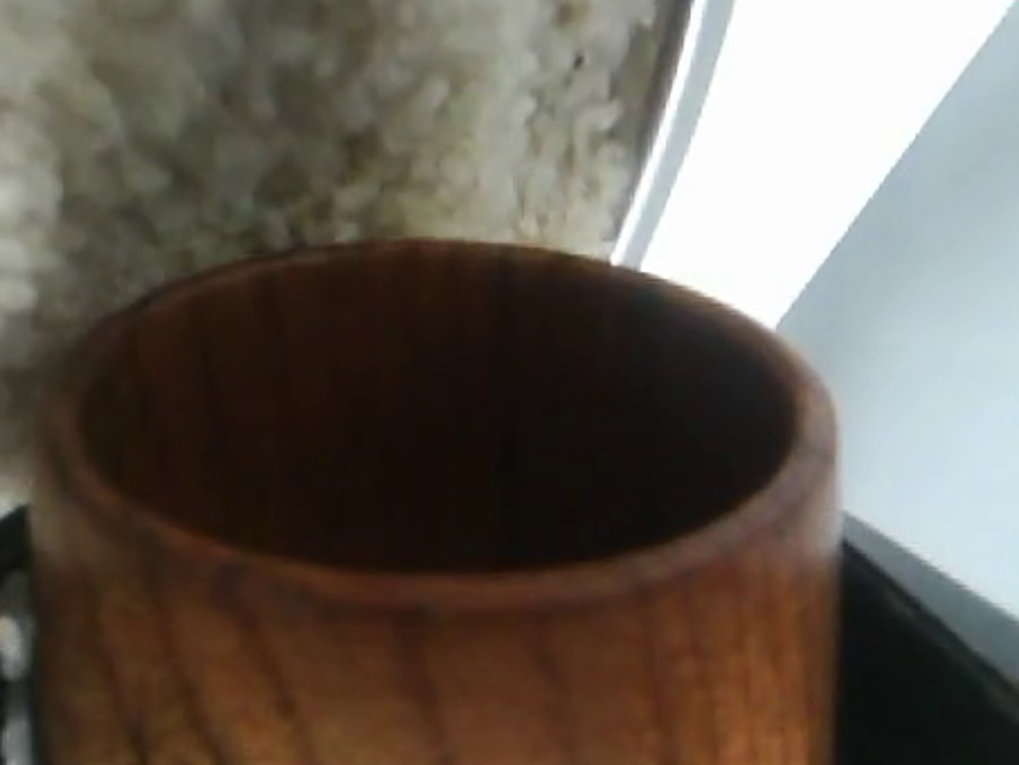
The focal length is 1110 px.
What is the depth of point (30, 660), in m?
0.092
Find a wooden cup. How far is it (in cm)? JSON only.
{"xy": [439, 538], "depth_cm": 13.4}
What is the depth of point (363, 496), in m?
0.129
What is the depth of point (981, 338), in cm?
37.7
